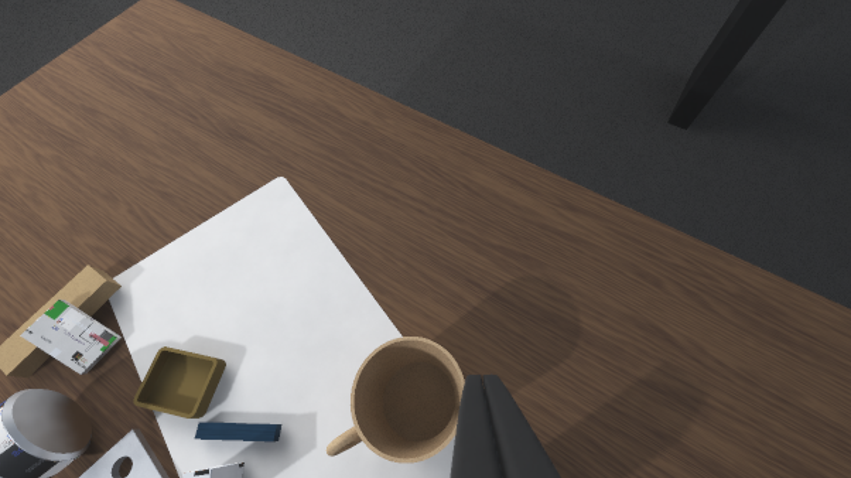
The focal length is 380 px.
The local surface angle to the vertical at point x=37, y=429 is 0°.
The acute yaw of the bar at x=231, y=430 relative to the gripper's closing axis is 2°.
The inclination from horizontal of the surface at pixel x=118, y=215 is 0°.
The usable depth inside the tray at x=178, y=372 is 0.014 m.
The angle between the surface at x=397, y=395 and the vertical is 90°.
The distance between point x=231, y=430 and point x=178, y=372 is 0.099 m.
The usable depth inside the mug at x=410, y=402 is 0.087 m.
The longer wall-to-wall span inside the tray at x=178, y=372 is 0.065 m.
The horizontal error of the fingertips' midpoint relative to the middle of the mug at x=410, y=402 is 0.055 m.
